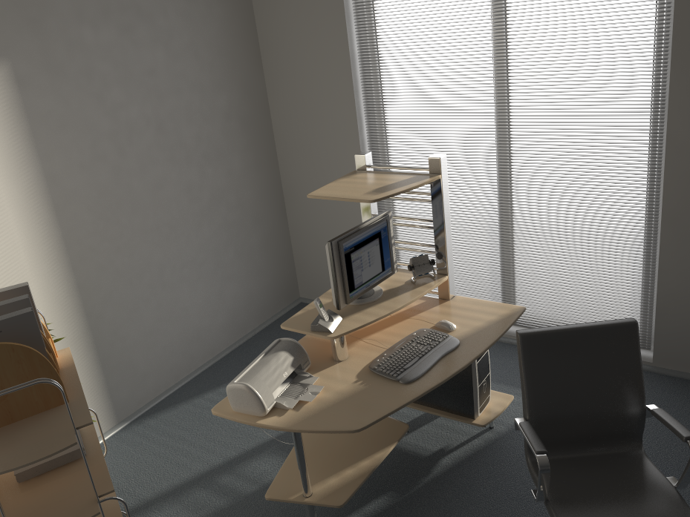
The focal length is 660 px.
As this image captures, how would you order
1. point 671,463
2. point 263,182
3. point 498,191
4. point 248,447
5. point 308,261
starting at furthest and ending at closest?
point 308,261, point 263,182, point 498,191, point 248,447, point 671,463

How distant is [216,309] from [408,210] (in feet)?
5.22

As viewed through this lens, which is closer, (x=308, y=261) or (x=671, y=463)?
(x=671, y=463)

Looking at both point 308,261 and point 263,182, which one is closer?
point 263,182

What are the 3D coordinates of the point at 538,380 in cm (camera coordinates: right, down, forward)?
(79, 50, 271)

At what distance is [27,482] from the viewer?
2.07m

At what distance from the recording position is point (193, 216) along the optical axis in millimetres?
4570

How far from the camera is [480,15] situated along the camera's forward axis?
397 centimetres

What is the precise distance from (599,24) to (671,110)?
615mm

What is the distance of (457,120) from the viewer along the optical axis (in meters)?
4.44

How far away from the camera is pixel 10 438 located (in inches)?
73.5

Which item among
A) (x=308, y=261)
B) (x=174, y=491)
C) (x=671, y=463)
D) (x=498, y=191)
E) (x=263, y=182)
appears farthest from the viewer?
(x=308, y=261)

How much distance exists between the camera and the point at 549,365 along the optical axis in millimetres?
2711

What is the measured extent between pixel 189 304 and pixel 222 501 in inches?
61.2

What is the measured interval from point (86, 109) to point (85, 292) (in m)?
1.08

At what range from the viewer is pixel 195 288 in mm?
4669

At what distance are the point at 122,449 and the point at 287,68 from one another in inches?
112

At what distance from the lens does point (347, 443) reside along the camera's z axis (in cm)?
340

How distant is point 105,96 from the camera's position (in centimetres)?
388

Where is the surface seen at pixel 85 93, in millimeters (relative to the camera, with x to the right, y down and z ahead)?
(-1495, -955, 3772)

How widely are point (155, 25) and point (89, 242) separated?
143 centimetres

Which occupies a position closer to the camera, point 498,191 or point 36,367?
point 36,367

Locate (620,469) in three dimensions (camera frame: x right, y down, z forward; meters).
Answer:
(1.11, 0.85, 2.69)
